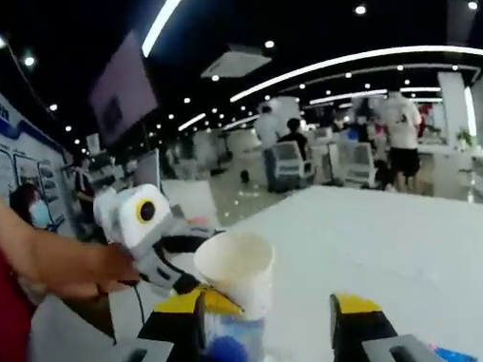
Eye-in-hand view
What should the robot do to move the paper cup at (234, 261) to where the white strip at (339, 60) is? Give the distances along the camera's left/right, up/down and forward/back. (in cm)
151.5 to the right, 298.0 up, 283.4 forward

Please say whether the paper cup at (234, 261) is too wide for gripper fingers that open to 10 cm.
nope

